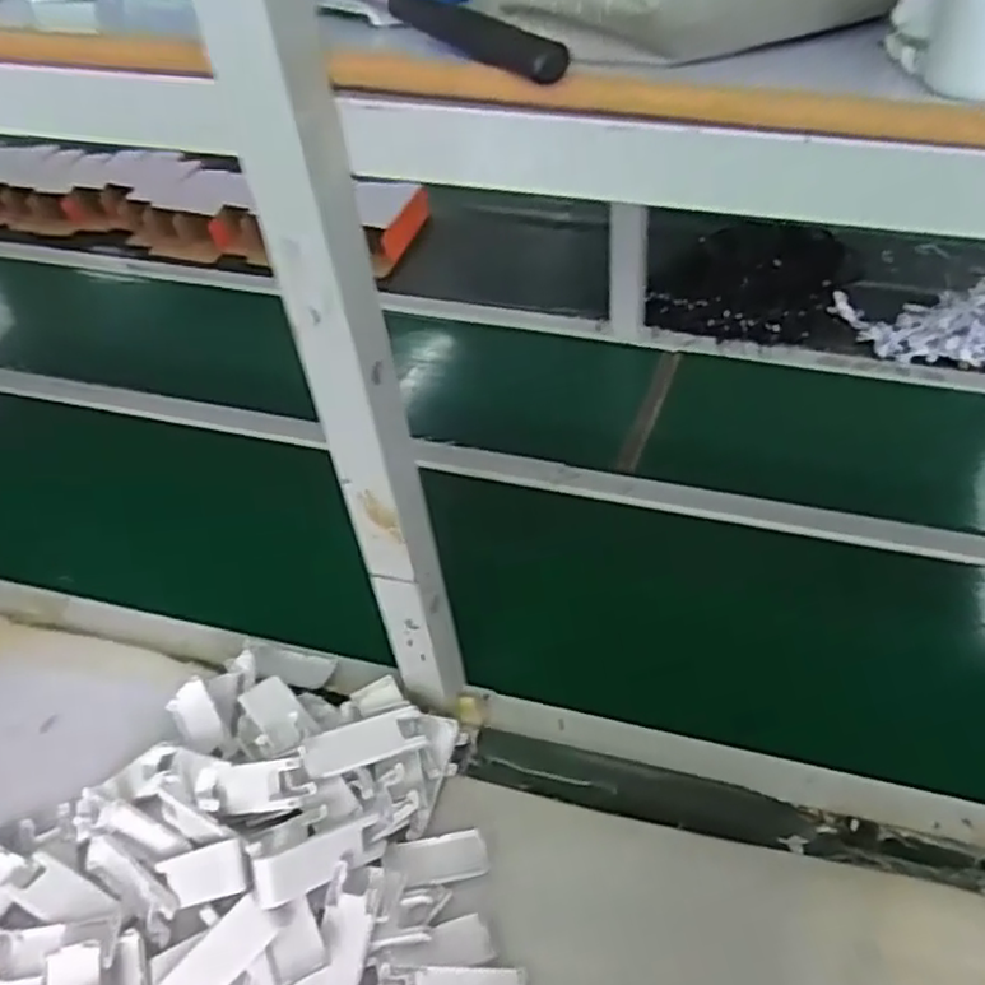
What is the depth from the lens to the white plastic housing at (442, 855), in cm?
67.5
